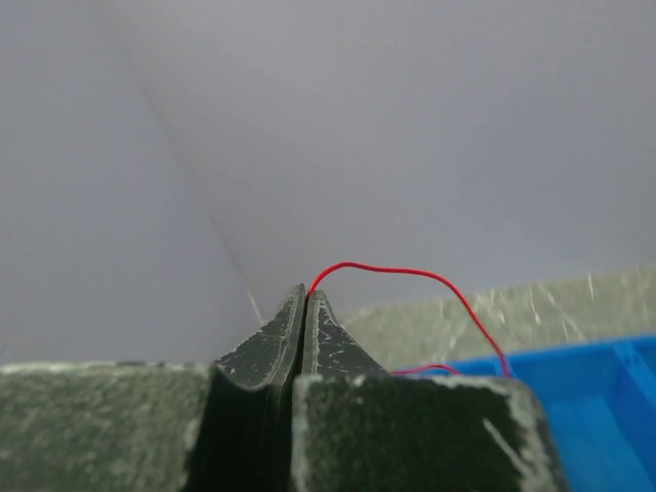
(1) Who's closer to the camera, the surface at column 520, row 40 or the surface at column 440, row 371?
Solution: Should be the surface at column 520, row 40.
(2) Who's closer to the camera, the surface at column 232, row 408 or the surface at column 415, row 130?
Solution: Should be the surface at column 232, row 408.
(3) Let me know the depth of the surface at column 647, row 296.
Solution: Roughly 69.5 centimeters.
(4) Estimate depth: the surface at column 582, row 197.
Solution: 67.9 centimeters from the camera.
